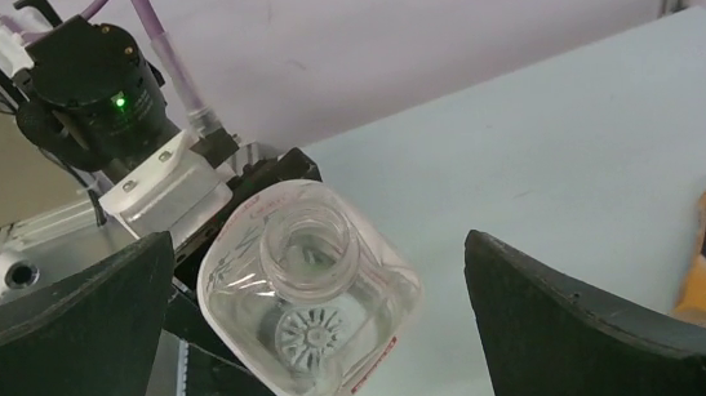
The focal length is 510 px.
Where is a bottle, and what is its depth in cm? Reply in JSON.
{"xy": [309, 296], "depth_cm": 17.4}
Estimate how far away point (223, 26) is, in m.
0.759
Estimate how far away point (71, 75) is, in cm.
26.0
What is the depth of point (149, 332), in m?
0.127
